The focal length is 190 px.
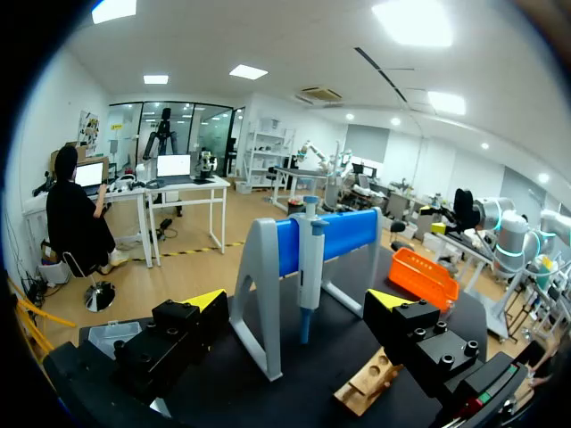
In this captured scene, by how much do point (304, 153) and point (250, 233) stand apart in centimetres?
293.8

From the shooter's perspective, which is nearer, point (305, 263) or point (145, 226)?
point (305, 263)

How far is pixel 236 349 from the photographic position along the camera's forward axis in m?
0.298

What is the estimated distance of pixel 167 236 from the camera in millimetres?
1956

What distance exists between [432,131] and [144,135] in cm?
746.7

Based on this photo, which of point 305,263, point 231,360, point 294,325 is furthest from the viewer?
point 294,325

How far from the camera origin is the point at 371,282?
40.9 centimetres

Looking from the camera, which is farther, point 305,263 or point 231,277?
point 231,277

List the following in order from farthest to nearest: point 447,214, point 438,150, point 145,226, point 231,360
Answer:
point 438,150 → point 145,226 → point 447,214 → point 231,360

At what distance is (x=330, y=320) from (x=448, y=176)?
517.0 cm

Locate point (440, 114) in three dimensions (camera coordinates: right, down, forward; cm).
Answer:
(280.0, -209.2, 237.3)

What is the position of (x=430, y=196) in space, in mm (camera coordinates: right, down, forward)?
(2968, -580, 3350)

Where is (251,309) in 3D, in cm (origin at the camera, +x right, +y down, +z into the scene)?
(-10.2, 20.4, 40.5)

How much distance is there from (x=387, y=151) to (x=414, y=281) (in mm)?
5573

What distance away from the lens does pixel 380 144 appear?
5.114 meters

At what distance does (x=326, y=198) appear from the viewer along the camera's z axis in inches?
121.26

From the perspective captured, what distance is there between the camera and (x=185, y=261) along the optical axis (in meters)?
1.638

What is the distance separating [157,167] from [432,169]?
5588 mm

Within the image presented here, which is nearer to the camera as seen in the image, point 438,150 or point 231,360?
point 231,360

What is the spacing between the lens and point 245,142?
4408mm

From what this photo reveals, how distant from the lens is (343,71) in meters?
2.214

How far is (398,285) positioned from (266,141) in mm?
4718

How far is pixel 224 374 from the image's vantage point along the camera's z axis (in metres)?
0.236
